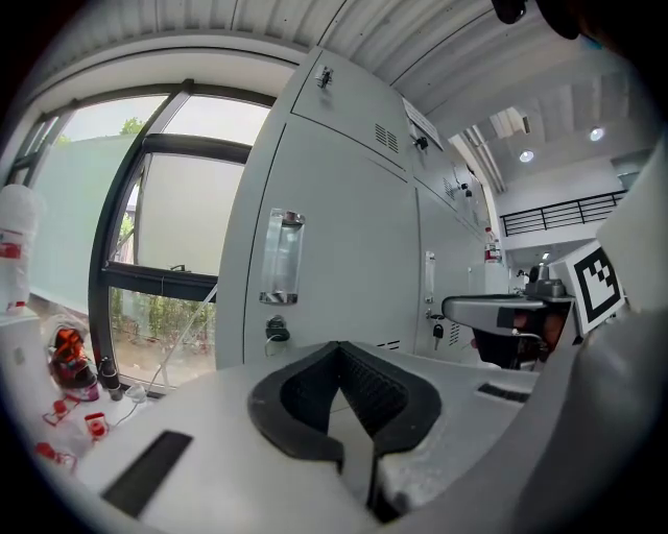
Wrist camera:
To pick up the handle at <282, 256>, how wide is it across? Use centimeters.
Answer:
Roughly 4.0 cm
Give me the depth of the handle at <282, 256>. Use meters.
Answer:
Roughly 0.172 m
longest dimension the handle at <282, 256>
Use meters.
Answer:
Roughly 0.109 m
